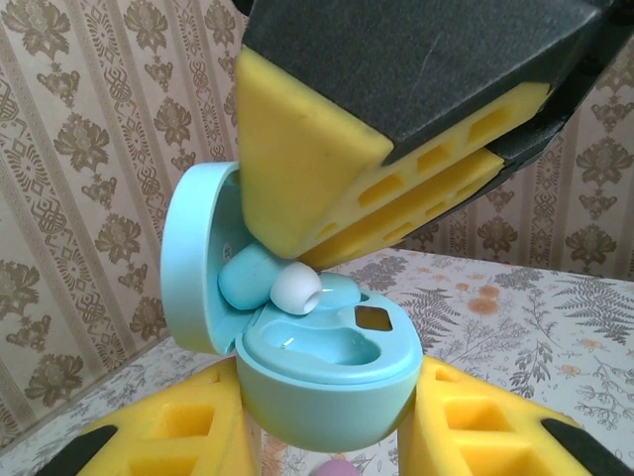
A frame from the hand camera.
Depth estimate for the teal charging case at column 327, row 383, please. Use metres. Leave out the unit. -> 0.065
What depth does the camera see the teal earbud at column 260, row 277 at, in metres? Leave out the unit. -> 0.085
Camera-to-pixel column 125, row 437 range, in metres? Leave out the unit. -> 0.061
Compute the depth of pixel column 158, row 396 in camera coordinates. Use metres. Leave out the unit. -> 0.074
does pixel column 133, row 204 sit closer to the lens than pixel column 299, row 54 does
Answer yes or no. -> no
